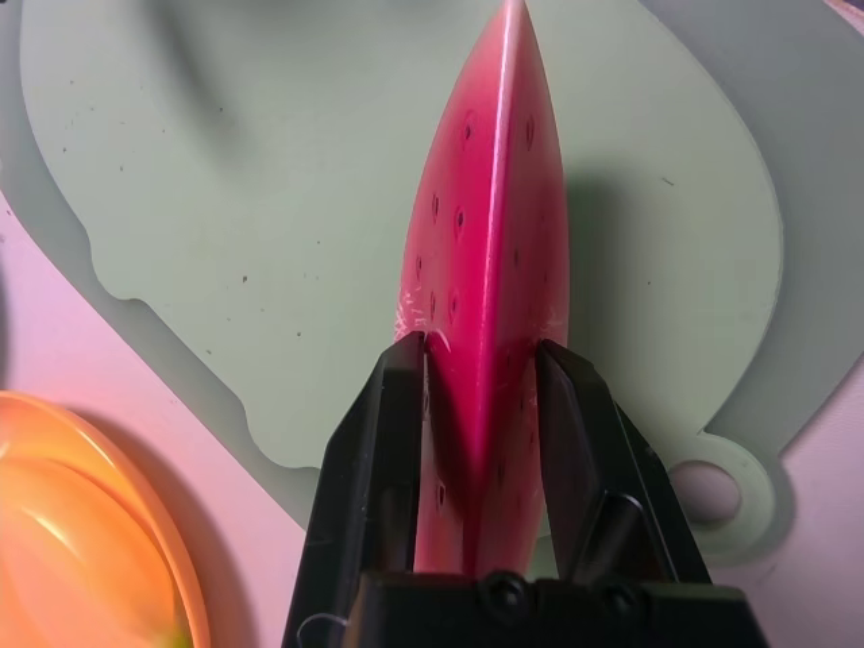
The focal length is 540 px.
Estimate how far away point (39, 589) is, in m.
0.254
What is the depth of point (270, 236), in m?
0.199
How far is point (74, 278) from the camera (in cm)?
24.4
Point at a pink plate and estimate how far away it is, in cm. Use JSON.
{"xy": [488, 263], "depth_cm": 9.8}
